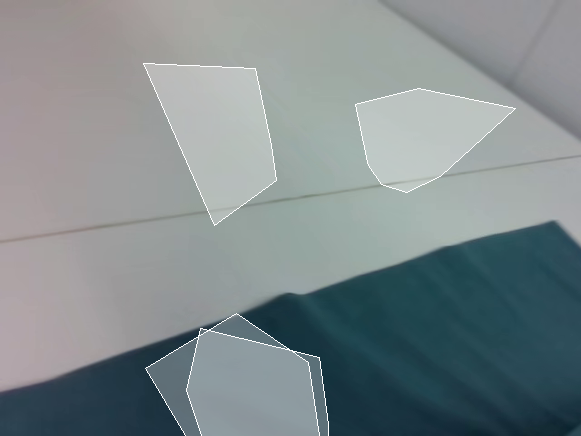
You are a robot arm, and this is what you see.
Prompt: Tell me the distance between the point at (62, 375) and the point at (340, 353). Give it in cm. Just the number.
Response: 15.4

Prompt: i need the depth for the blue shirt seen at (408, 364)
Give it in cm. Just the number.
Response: 34.3

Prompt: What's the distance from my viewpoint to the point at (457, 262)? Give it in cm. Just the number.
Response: 45.2

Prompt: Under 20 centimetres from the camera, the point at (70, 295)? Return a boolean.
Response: false

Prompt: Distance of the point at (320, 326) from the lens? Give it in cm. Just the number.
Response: 34.4

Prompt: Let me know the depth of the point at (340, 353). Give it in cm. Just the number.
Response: 33.1

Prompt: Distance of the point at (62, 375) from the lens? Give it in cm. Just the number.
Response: 26.6

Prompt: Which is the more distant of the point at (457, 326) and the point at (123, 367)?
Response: point at (457, 326)

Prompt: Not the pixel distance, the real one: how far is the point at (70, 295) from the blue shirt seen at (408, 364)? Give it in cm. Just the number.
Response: 20.3

